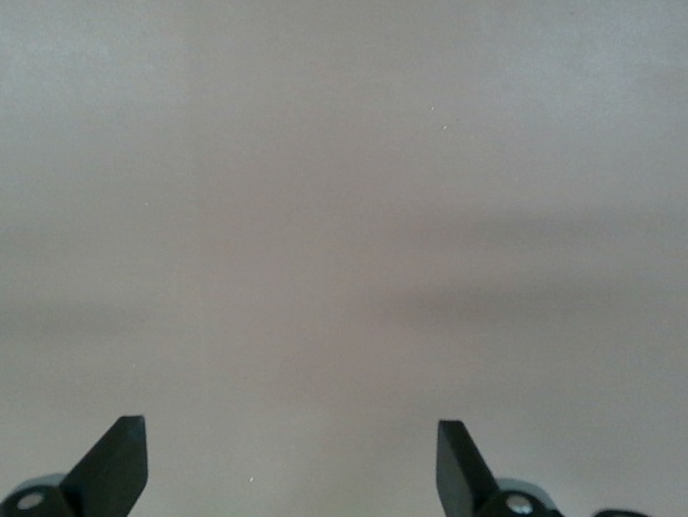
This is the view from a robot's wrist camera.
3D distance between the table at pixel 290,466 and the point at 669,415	18.4 inches.
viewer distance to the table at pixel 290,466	23.9 inches.
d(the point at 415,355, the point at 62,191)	16.8 inches.
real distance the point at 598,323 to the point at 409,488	11.9 inches.
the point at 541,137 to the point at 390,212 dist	7.0 inches.
